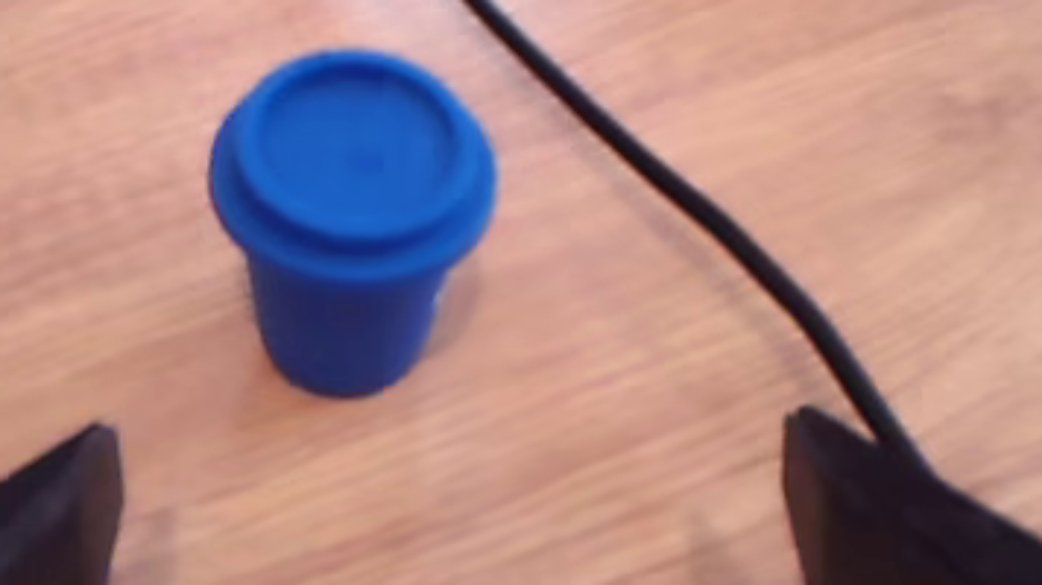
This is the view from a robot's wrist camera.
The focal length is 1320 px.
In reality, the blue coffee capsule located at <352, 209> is three centimetres wide.
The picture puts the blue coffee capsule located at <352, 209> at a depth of sixteen centimetres.
